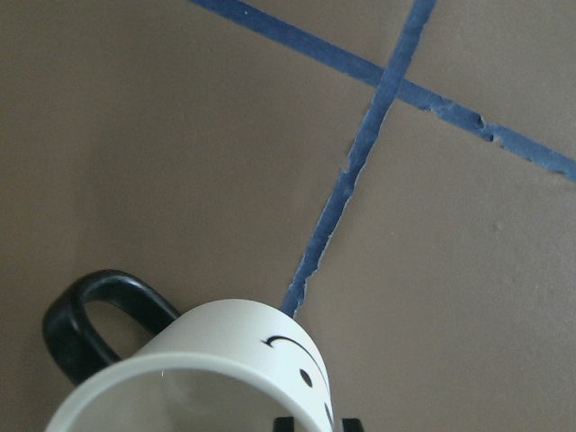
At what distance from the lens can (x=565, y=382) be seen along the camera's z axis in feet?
0.793

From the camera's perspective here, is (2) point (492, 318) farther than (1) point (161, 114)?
Yes

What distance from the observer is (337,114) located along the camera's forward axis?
0.221 metres

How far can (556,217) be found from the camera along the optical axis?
23.6cm

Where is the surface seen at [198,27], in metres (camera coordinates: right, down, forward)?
(-0.045, -0.096, 0.211)

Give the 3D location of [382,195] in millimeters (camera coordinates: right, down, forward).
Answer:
(51, -12, 226)

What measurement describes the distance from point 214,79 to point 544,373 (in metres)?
0.248

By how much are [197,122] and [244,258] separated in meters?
0.075

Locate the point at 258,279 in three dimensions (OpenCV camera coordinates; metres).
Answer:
(-0.016, 0.033, 0.226)

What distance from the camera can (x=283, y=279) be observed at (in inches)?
8.91

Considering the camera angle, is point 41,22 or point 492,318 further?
point 492,318

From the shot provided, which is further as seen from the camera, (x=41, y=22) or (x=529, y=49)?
(x=529, y=49)

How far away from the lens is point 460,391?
0.237m

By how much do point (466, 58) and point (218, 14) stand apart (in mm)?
133

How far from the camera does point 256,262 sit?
0.739 feet

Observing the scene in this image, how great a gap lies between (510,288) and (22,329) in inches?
10.52

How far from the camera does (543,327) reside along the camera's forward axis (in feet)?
0.784

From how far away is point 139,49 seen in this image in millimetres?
210

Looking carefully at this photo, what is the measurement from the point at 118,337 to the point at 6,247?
0.074 m

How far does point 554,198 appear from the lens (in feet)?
0.771

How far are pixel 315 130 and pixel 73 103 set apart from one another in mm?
124
